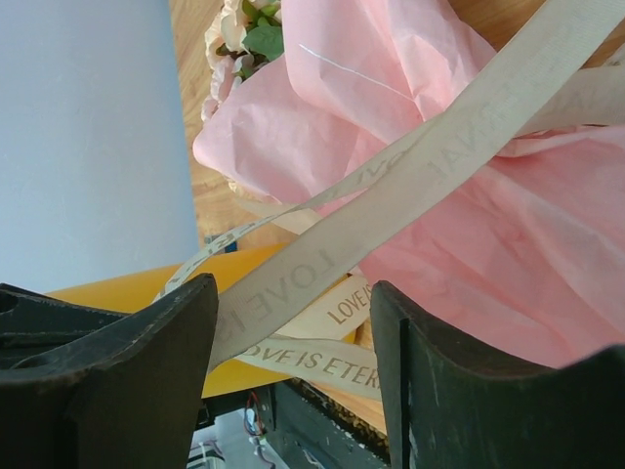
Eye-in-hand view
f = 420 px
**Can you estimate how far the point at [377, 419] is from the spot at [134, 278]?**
23.5 cm

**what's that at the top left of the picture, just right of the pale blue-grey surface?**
pale flowers with green leaves

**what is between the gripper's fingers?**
a pale ribbon with lettering on it

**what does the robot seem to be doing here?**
it seems to be handling some ribbon, maybe for wrapping flowers.

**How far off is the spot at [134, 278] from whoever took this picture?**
30.7 cm

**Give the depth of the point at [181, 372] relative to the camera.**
11.2 cm

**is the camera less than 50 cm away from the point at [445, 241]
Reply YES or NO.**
YES

